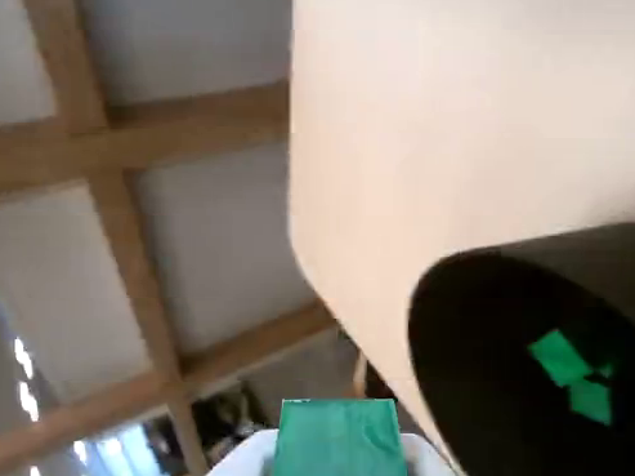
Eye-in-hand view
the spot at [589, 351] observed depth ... 233 mm.
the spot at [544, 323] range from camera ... 252 mm.
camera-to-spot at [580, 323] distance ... 239 mm.
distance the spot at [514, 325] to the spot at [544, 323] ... 15 mm.
